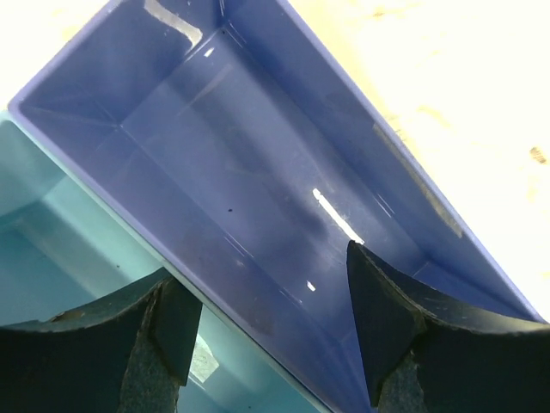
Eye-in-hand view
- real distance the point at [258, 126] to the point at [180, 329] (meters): 0.098
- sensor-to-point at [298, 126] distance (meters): 0.164
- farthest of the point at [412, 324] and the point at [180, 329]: point at [180, 329]
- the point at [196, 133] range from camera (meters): 0.161
